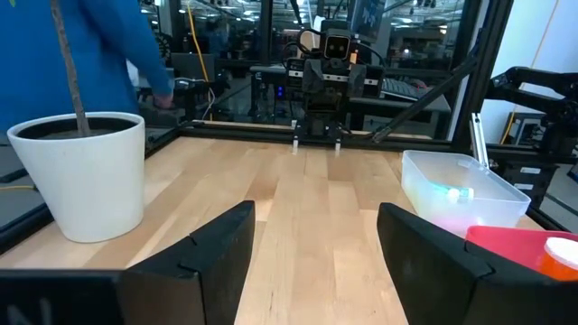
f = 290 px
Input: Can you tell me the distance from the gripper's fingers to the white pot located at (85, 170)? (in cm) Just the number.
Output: 31.4
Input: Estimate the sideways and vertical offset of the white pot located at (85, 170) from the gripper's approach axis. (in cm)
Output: 23.6 left, 5.7 down
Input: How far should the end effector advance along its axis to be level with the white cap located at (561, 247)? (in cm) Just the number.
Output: 14.3
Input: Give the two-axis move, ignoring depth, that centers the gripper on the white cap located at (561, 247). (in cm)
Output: 25.3 right, 11.7 down
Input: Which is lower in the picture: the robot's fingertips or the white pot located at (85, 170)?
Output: the robot's fingertips
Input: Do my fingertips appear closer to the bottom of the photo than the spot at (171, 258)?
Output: no
